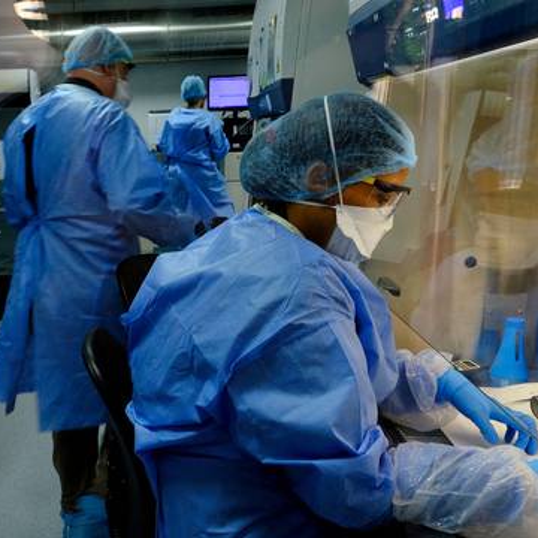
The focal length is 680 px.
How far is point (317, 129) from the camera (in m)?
1.113
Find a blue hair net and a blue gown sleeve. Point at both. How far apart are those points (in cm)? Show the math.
Blue hair net: at (311, 147), depth: about 110.7 cm
Blue gown sleeve: at (316, 420), depth: about 91.4 cm
Gap in the image plane: about 40.3 cm
Depth gap = 110.7 - 91.4 = 19.3 cm
Total distance = sqrt(gap in the image plane^2 + depth gap^2) = sqrt(40.3^2 + 19.3^2) = 44.7 cm
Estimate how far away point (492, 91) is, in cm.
159.2
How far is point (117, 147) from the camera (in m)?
1.805
